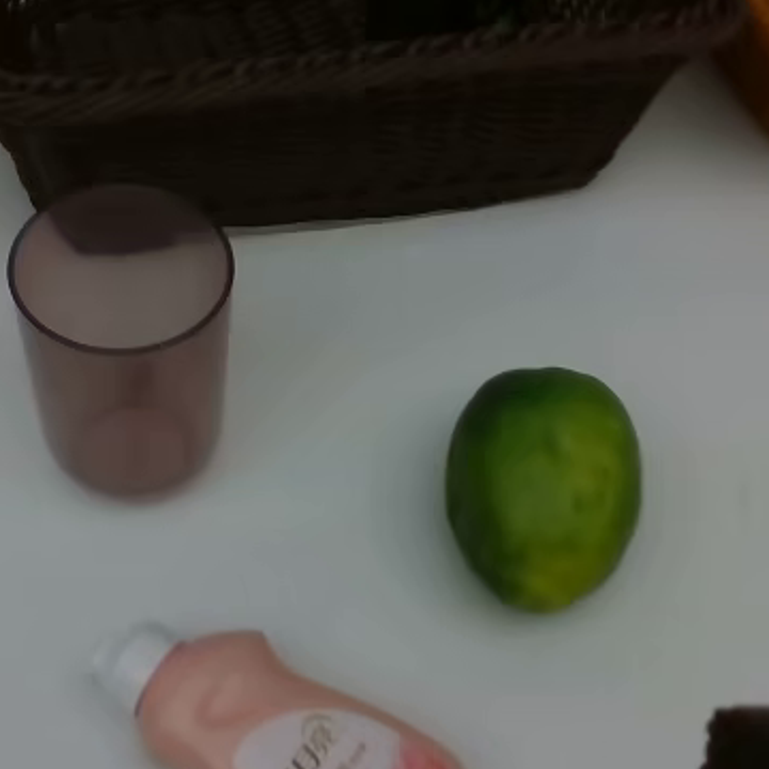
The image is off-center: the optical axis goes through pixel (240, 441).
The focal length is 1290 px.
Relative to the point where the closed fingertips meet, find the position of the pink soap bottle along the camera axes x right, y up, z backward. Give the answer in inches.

(0.4, -2.5, -10.1)

